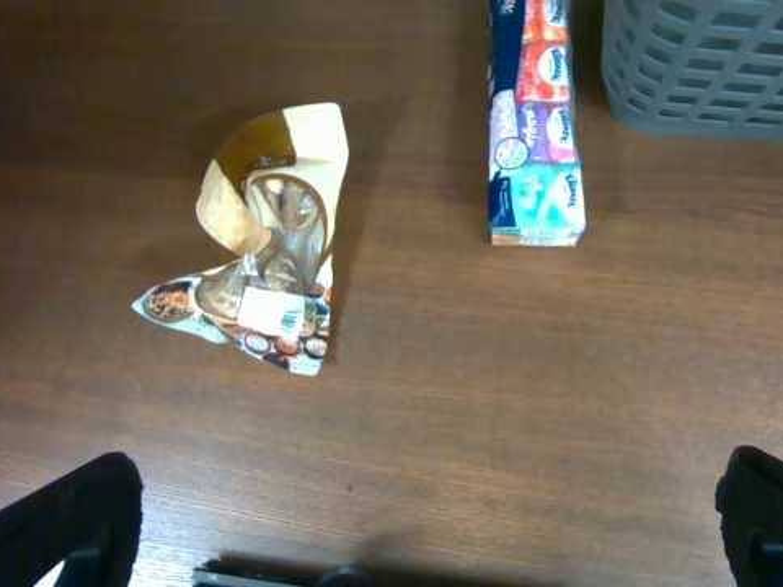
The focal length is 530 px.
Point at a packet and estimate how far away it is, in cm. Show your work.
Pixel: (252, 304)
Edges: (223, 343), (308, 107)
Size in the image = sqrt((308 - 223)^2 + (343 - 107)^2) = 251 px
Physical size ≈ 19.9 cm
Distance from the camera = focal length * physical size / size in the image = 530 * 19.9 / 251 = 42.0 cm
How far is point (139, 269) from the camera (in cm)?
47.1
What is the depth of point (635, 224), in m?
0.450
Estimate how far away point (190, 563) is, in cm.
41.2
